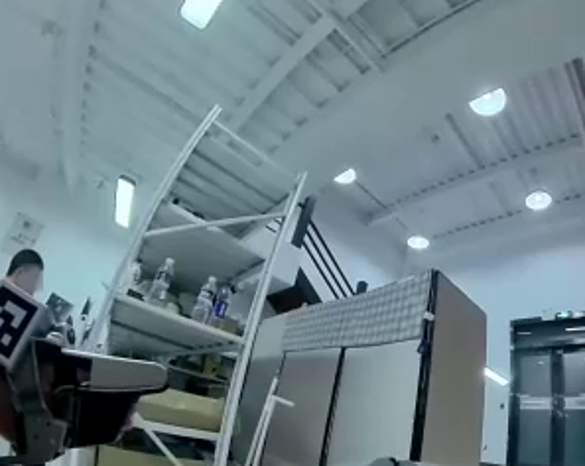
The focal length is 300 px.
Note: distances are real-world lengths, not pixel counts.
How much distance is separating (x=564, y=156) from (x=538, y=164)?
0.53 m

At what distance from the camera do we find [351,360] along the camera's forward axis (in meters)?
2.09

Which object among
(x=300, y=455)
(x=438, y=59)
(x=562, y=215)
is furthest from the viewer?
(x=562, y=215)

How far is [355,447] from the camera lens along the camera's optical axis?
1.60m

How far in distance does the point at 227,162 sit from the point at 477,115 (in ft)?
15.60

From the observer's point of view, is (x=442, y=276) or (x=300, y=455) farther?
(x=300, y=455)

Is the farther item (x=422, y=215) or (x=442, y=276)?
(x=422, y=215)

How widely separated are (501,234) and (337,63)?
20.014 feet

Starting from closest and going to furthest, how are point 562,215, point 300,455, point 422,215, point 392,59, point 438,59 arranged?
1. point 438,59
2. point 392,59
3. point 300,455
4. point 562,215
5. point 422,215

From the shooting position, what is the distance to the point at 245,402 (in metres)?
3.29

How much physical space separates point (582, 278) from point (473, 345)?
4532 millimetres

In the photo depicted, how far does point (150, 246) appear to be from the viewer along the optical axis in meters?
1.66

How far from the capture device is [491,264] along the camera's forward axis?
5.77 metres

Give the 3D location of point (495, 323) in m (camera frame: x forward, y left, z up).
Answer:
(4.961, -4.144, -1.757)

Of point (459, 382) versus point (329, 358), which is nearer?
point (459, 382)

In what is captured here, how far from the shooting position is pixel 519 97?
12.830ft

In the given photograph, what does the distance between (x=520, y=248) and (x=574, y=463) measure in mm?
4646

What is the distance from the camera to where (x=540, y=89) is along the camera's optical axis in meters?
3.63

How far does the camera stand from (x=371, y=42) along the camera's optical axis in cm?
185.3

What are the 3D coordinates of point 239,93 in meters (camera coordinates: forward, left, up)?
(2.568, 0.471, 1.149)

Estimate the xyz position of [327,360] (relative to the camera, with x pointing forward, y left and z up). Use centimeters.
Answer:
(233.0, -25.4, -105.5)

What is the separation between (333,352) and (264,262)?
4.104ft

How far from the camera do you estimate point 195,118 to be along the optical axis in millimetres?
2936
